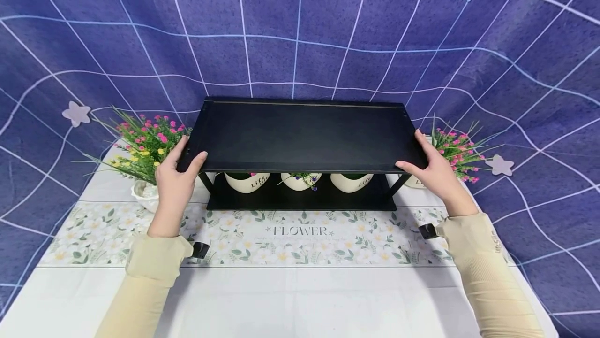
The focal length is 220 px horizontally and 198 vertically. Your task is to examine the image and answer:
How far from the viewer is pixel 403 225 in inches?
21.29

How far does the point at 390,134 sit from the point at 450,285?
365 millimetres

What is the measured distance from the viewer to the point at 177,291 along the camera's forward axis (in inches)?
16.69

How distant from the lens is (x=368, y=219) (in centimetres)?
54.7

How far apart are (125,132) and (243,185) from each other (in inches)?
10.68

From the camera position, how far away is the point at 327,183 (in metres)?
0.61

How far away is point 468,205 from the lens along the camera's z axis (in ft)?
1.18

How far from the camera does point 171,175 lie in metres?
0.35

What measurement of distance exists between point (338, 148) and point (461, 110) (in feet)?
1.44

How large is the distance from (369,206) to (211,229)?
382 millimetres

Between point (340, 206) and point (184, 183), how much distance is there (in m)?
0.36

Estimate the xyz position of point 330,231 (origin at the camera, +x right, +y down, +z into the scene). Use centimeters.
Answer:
(5.7, 16.2, 51.9)

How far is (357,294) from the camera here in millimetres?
442

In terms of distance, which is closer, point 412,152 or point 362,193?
point 412,152

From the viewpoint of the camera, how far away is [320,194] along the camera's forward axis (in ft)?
1.97

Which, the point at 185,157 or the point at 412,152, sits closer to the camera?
the point at 185,157

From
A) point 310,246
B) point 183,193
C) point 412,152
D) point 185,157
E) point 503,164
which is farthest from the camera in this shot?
point 503,164

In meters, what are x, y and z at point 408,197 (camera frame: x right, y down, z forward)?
(0.270, 0.083, 0.589)

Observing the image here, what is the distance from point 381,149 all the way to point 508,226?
0.38 metres

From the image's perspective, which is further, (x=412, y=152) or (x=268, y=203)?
(x=268, y=203)

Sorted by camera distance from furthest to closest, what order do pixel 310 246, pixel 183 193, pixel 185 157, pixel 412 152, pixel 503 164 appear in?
pixel 503 164 → pixel 310 246 → pixel 412 152 → pixel 185 157 → pixel 183 193

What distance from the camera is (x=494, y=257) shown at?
12.88 inches

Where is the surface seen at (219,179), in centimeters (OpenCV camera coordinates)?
(-22.2, 2.9, 57.3)
